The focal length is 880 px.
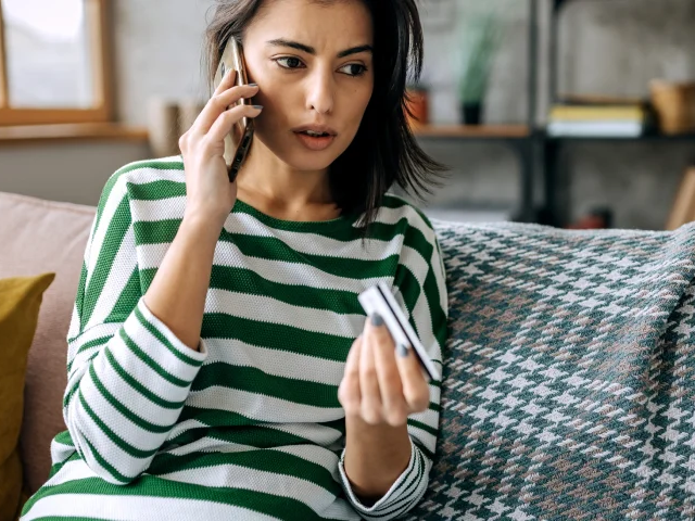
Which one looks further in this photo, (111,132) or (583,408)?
(111,132)

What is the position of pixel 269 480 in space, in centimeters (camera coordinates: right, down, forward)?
(-9, 26, 104)

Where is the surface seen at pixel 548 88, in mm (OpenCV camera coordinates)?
(771, -659, 3319)

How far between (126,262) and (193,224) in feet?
0.42

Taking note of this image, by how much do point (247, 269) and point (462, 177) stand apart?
2498mm

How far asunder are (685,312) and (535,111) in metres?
2.41

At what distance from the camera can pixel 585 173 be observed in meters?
3.37

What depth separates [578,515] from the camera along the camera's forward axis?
1.06 metres

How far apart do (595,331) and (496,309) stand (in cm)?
15

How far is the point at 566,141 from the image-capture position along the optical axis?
319cm

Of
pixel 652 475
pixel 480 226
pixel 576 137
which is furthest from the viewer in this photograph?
pixel 576 137

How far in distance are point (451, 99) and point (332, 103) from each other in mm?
2454

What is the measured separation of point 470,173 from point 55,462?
8.48 ft

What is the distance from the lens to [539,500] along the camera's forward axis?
1.09 metres

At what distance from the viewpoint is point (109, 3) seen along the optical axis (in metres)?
3.75

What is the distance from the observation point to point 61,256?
1.44 metres

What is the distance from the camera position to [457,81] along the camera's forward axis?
3400 mm

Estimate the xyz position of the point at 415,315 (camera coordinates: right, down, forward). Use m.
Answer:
(0.09, 0.07, 1.18)

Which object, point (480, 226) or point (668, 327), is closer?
point (668, 327)

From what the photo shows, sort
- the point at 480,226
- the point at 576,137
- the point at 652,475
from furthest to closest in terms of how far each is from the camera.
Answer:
the point at 576,137 > the point at 480,226 > the point at 652,475

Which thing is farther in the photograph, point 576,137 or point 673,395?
point 576,137

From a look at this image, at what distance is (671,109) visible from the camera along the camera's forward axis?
2.95 metres

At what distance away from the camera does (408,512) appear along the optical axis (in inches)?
45.6
